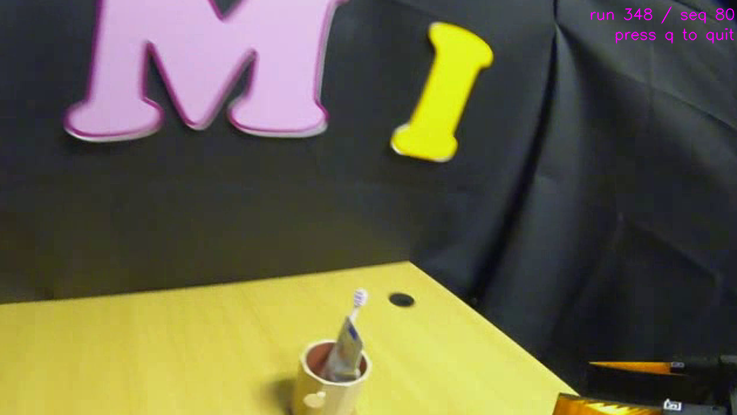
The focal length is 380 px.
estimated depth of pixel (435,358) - 62 centimeters
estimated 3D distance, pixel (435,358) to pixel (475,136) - 52 centimeters
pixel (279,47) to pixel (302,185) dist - 26 centimeters
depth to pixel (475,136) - 80 centimeters
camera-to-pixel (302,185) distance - 61 centimeters
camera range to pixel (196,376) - 42 centimeters
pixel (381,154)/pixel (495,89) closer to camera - Pixel (381,154)
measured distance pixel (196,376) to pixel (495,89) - 85 centimeters
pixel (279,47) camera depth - 47 centimeters
